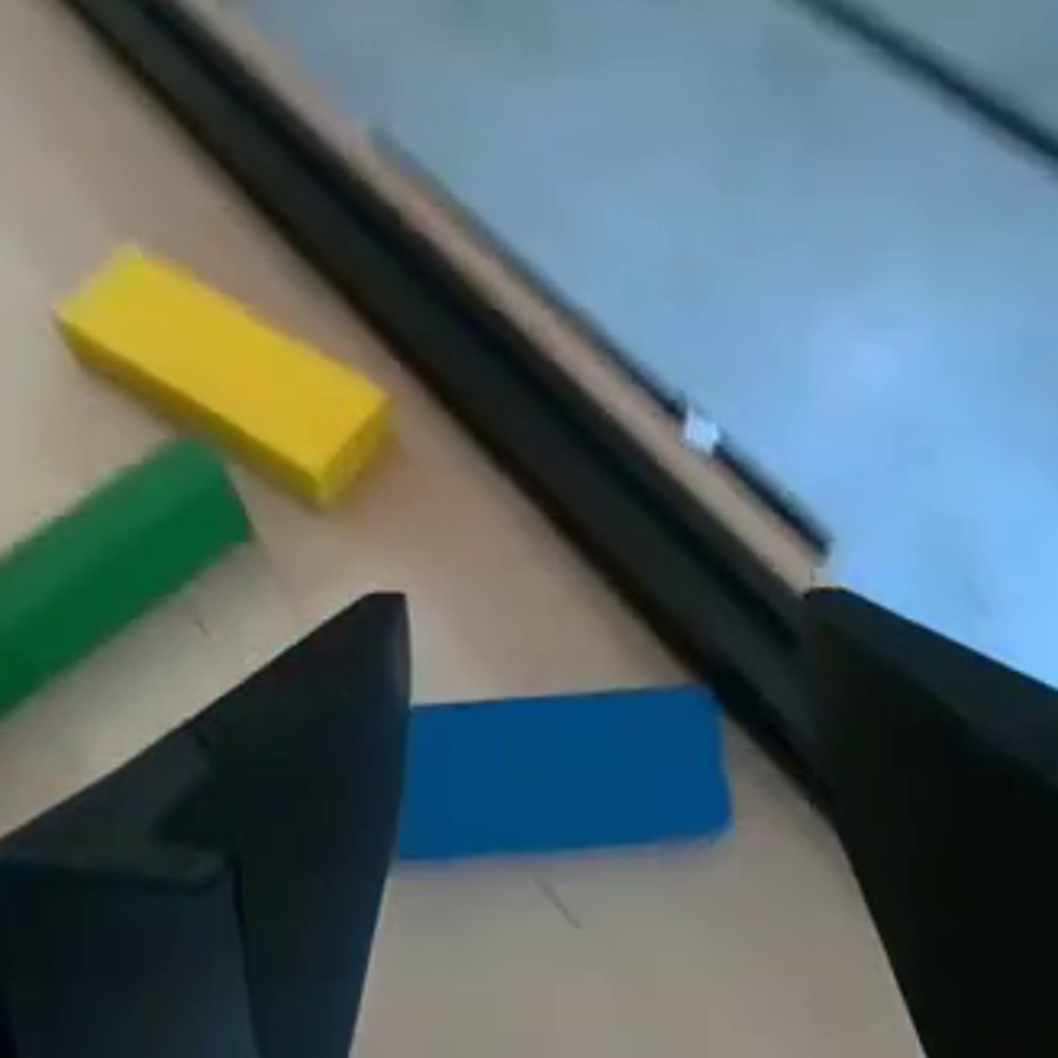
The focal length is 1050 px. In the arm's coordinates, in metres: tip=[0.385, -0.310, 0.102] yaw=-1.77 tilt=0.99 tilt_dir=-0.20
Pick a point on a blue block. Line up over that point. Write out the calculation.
Blue block: pixel (553, 775)
Where the gripper would land: (568, 909)
Offset right in the picture ≈ -0.003 m
Offset up in the picture ≈ 0.019 m
Picture right, in the arm's axes = (cos(yaw), sin(yaw)) = (cos(-1.77), sin(-1.77)) = (-0.198, -0.980)
Picture up, in the arm's axes = (-sin(yaw), cos(yaw)) = (0.980, -0.198)
Move = offset right * picture right + offset up * picture up = -0.003 * (-0.198, -0.980) + 0.019 * (0.980, -0.198) = (0.019, -0.001) m
Goal = tip + move = (0.385, -0.310) + (0.019, -0.001) = (0.404, -0.311) m
Distance to move = sqrt(0.019^2 + (-0.001)^2) = 0.019 m
Lined up already (within 0.02 m)? 0.019 < 0.02, so yes
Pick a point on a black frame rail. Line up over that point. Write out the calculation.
Black frame rail: pixel (537, 411)
Where the gripper would land: (568, 909)
Offset right in the picture ≈ -0.005 m
Offset up in the picture ≈ 0.097 m
Picture right, in the arm's axes = (cos(yaw), sin(yaw)) = (cos(-1.77), sin(-1.77)) = (-0.198, -0.980)
Picture up, in the arm's axes = (-sin(yaw), cos(yaw)) = (0.980, -0.198)
Move = offset right * picture right + offset up * picture up = -0.005 * (-0.198, -0.980) + 0.097 * (0.980, -0.198) = (0.096, -0.014) m
Goal = tip + move = (0.385, -0.310) + (0.096, -0.014) = (0.481, -0.324) m
Distance to move = sqrt(0.096^2 + (-0.014)^2) = 0.097 m
Lined up already (within 0.02 m)? 0.097 >= 0.02, so no
